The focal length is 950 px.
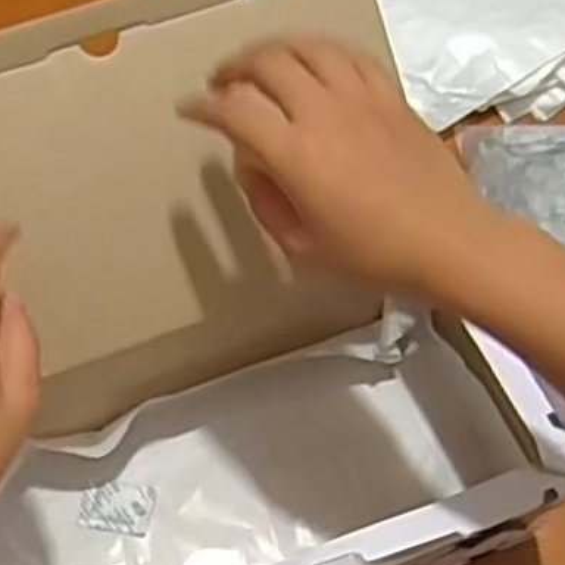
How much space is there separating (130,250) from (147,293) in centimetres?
2.3

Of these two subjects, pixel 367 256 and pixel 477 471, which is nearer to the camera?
pixel 367 256

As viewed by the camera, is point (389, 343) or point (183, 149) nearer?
point (183, 149)

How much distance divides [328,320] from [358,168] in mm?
190

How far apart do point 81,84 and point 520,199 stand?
0.26m

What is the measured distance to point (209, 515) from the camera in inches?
20.73

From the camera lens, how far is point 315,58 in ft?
1.32

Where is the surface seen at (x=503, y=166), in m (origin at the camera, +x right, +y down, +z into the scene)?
(0.134, -0.070, 0.590)

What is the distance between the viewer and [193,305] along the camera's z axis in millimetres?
481

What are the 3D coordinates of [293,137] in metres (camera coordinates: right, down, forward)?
(0.004, -0.056, 0.369)

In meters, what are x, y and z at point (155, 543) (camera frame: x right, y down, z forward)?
(-0.071, 0.145, 0.518)

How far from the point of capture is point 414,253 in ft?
1.21

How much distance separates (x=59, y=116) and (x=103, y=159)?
29 millimetres

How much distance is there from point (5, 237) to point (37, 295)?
86 mm

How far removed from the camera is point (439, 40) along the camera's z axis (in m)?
0.66

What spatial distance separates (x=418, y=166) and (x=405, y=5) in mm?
337

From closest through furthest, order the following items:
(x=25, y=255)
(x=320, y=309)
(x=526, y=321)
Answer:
(x=526, y=321) < (x=25, y=255) < (x=320, y=309)

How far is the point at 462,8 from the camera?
0.67m

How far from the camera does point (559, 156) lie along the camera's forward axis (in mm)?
564

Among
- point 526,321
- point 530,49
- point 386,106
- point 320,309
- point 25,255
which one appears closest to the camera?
point 526,321

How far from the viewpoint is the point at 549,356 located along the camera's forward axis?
0.35 meters

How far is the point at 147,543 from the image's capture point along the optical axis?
1.701 ft

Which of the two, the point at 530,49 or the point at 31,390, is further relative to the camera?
the point at 530,49
